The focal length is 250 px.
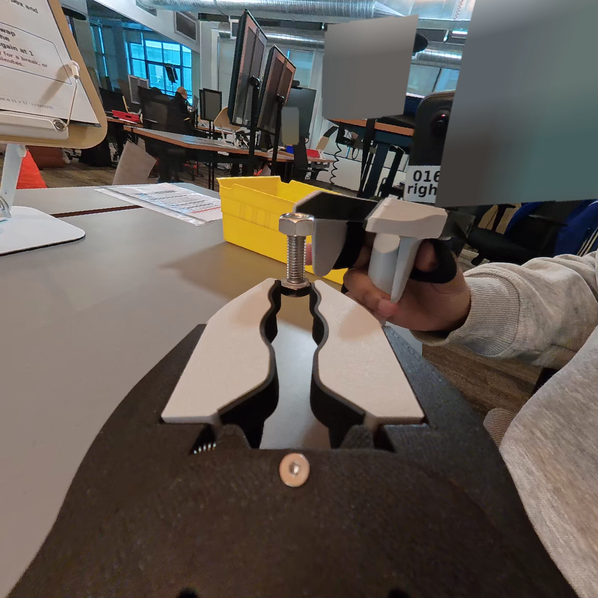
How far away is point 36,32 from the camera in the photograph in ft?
0.918

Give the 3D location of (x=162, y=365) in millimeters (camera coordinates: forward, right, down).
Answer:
(78, -42, 21)

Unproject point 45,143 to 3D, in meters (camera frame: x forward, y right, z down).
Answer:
(0.294, -0.298, -0.182)

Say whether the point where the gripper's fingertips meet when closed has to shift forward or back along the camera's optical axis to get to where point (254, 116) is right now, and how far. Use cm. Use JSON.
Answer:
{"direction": "forward", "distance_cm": 91.3}

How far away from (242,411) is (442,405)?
5.3 cm

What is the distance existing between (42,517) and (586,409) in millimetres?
318

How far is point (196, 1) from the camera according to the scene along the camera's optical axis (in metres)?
4.832

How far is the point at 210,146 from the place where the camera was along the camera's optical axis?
2.153 m

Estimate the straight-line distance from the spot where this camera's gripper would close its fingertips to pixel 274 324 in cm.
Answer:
4.3

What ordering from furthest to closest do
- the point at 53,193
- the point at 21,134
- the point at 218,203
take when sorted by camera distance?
the point at 218,203
the point at 53,193
the point at 21,134

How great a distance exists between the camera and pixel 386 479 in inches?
1.91

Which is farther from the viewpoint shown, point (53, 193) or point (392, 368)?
point (53, 193)

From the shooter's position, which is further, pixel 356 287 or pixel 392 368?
pixel 356 287

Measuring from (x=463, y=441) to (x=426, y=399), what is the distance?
0.012 meters

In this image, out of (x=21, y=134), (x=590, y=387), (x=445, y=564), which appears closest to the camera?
(x=445, y=564)

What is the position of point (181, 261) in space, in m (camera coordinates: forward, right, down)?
(0.368, -0.173, -0.055)

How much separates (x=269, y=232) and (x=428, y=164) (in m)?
0.250

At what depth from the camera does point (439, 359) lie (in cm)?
149.7

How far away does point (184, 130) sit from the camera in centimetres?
345.0

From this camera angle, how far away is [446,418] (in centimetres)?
6.3

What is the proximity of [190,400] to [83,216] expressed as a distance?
534mm

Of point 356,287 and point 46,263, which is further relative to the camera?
point 46,263

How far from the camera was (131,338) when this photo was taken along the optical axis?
227mm

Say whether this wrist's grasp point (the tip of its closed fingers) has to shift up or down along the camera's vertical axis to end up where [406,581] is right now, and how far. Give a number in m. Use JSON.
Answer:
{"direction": "down", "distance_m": 0.052}

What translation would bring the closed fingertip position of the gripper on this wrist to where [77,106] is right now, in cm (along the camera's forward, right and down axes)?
(16.8, -27.5, -23.0)

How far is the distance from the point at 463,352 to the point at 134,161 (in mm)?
3201

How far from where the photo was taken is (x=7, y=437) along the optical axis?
14.7 centimetres
